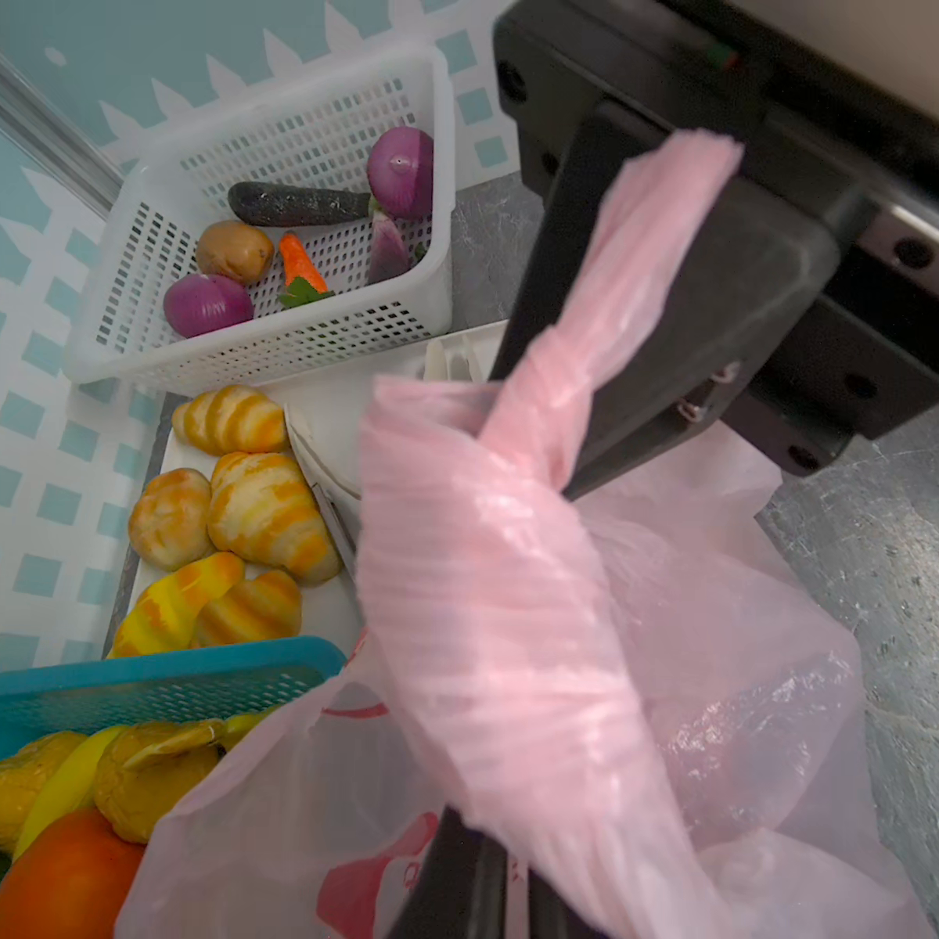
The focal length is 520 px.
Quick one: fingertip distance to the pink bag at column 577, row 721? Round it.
roughly 5 centimetres
